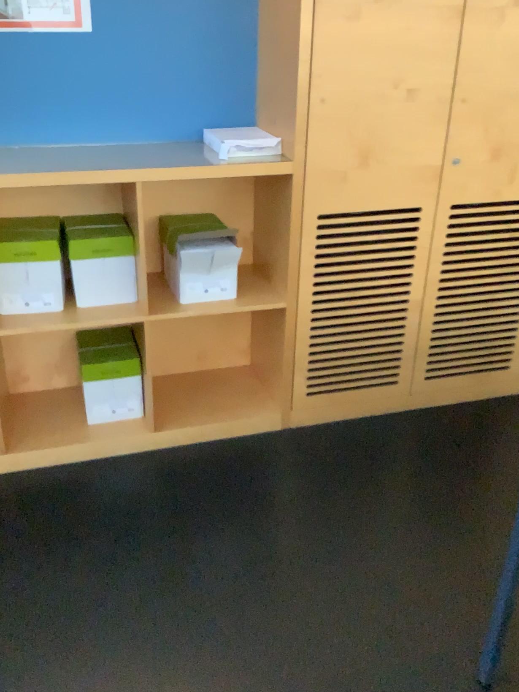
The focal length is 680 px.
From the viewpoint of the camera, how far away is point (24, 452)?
2.49 meters

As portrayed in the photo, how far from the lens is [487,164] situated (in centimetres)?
254

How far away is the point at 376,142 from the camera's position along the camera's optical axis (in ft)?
7.76

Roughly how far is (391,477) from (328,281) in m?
0.76

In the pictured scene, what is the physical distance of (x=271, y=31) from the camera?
2.46 meters

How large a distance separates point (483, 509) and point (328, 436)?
65 cm

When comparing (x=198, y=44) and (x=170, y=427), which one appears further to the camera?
(x=170, y=427)

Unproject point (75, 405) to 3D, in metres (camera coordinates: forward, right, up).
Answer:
(2.77, -0.75, -0.24)

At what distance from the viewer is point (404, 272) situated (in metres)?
2.64

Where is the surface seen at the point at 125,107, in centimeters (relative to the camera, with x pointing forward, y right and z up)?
(248, -49, 88)

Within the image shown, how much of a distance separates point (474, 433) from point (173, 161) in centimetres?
160

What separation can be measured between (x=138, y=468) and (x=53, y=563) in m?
0.52

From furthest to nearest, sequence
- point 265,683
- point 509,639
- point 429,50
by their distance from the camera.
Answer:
point 429,50, point 509,639, point 265,683

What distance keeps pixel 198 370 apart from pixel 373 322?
810 millimetres

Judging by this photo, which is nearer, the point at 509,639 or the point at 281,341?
the point at 509,639

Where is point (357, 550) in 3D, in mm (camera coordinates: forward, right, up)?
(2150, 306, -642)

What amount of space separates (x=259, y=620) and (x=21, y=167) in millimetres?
1606

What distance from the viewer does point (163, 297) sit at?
2631 mm

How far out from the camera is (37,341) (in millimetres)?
2784

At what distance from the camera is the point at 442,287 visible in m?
2.73

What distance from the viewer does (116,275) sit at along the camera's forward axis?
95.5 inches

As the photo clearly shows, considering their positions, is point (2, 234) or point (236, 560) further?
point (2, 234)

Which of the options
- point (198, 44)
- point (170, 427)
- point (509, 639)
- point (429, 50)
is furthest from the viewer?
point (170, 427)
